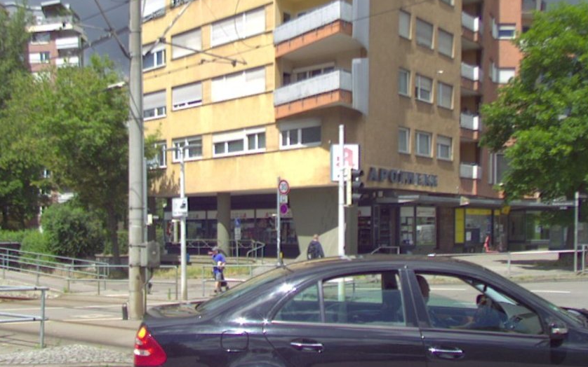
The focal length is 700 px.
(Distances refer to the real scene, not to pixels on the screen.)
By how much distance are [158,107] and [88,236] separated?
29.3 feet

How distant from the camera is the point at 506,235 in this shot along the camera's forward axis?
156 feet

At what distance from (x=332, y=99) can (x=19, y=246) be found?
26.6 metres

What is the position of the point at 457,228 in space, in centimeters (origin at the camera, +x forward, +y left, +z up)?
(4029, -905, -249)

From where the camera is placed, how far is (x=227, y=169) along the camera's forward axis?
35.2m

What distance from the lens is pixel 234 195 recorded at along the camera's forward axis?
127 feet

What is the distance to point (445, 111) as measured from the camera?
130 ft

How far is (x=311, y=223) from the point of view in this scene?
109 feet

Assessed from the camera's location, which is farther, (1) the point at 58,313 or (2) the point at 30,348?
(1) the point at 58,313

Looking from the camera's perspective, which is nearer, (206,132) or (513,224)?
(206,132)

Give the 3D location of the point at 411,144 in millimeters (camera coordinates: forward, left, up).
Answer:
(36144, -5770, 1829)

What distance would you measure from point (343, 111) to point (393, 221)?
762 cm

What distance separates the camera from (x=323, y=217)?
1283 inches

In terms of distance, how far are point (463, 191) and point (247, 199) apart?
40.1 ft

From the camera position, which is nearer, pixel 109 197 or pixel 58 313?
pixel 58 313

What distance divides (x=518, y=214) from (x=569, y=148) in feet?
87.4

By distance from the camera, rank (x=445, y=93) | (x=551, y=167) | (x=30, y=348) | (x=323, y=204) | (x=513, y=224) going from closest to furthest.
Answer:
(x=30, y=348) < (x=551, y=167) < (x=323, y=204) < (x=445, y=93) < (x=513, y=224)

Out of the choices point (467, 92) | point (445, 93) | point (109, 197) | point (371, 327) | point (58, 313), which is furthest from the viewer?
point (467, 92)

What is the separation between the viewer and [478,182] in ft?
141

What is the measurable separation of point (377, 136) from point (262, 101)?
5.55 meters

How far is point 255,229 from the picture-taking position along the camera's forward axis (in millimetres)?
38849

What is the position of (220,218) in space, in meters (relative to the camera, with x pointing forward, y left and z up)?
(36.65, 3.89, -1.79)

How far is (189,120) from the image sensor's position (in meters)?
37.2
